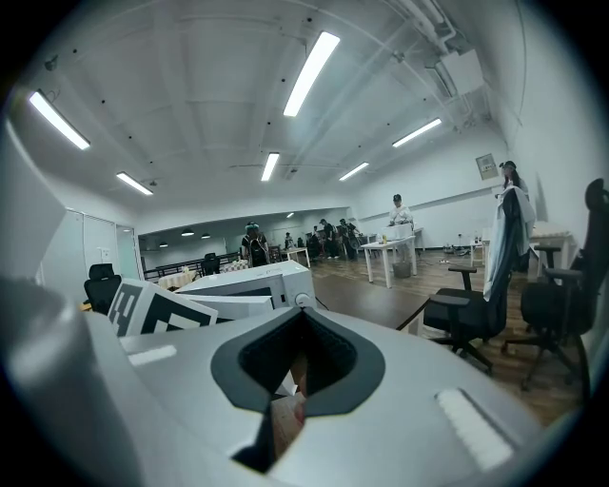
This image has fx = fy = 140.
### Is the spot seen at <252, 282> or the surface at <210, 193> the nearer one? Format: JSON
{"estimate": "spot seen at <252, 282>"}

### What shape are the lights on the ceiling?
Long, thin rectangles

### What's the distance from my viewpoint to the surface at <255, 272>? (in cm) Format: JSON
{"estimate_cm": 49}

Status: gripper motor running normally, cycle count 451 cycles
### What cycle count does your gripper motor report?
451 cycles

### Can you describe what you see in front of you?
A wide fisheye view of a bright white room with a wooden floor, where people stand among tables and black office chairs, with a grey gripper in the foreground.

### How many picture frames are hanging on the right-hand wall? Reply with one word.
One

